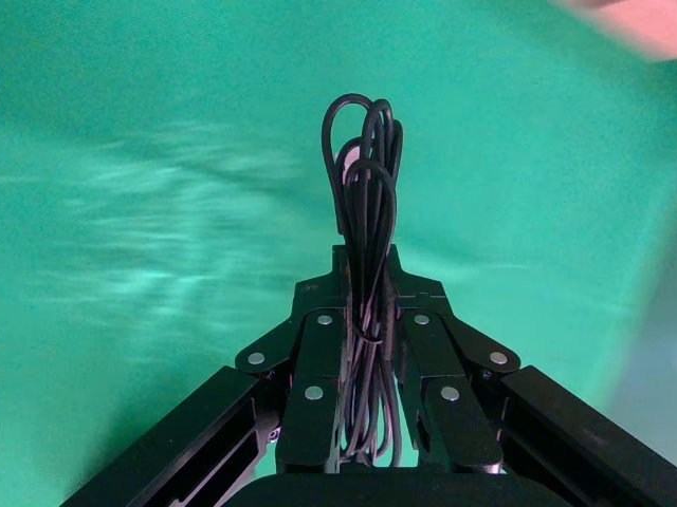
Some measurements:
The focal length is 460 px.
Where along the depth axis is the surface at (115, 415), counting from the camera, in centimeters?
25.5cm
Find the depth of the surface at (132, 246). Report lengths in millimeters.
242mm
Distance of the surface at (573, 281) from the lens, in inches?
13.4in
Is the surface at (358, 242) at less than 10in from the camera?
yes
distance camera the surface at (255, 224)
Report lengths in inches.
10.2in
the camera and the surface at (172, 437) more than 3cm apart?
yes
